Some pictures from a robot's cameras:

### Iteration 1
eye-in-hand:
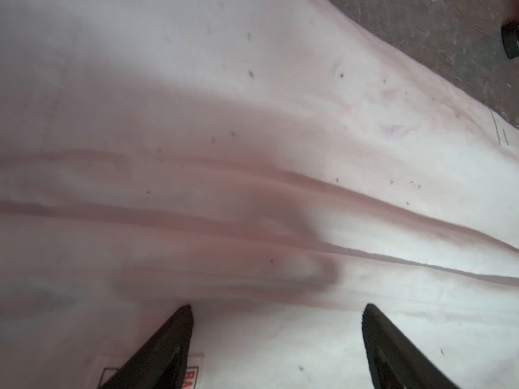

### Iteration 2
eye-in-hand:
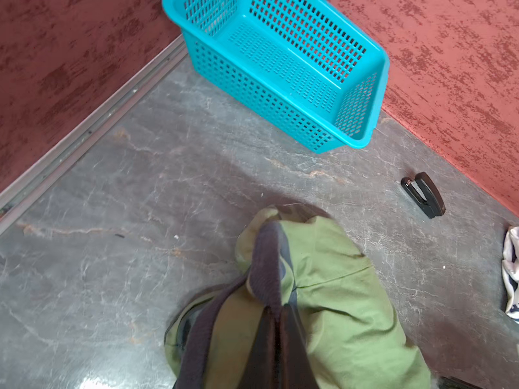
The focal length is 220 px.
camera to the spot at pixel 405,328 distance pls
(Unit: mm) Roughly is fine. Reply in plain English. By my estimate, the spot at pixel 405,328 is 375 millimeters from the camera.
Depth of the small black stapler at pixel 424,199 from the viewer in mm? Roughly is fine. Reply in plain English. Measured from the camera, the small black stapler at pixel 424,199 is 466 millimeters away.
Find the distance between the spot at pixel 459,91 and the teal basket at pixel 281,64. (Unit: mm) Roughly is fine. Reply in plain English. The straight-line distance between the spot at pixel 459,91 and the teal basket at pixel 281,64 is 403 millimeters.
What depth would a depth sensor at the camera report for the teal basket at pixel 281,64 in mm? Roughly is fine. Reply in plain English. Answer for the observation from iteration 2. The camera sees the teal basket at pixel 281,64 at a depth of 474 millimeters.
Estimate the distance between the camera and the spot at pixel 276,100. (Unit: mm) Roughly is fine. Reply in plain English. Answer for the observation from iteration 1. Relative to the camera, the spot at pixel 276,100 sits at a depth of 106 millimeters.
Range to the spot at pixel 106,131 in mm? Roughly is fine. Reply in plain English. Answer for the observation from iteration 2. The depth of the spot at pixel 106,131 is 339 millimeters.
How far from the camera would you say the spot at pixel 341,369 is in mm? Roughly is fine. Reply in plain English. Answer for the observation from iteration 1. Looking through the camera, the spot at pixel 341,369 is about 122 millimeters away.
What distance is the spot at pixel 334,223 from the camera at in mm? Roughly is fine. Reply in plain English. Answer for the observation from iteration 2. The spot at pixel 334,223 is at a depth of 335 millimeters.
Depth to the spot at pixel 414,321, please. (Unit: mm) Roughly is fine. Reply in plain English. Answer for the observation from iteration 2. In camera coordinates, the spot at pixel 414,321 has a depth of 385 millimeters.
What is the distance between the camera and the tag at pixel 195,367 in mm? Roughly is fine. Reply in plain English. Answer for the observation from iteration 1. The z-distance from the camera to the tag at pixel 195,367 is 99 millimeters.
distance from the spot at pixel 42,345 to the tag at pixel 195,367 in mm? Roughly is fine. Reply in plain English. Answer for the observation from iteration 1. The segment joining the spot at pixel 42,345 and the tag at pixel 195,367 has a length of 55 millimeters.
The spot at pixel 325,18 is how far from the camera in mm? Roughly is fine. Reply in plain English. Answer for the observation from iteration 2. From where the picture was taken, the spot at pixel 325,18 is about 427 millimeters away.
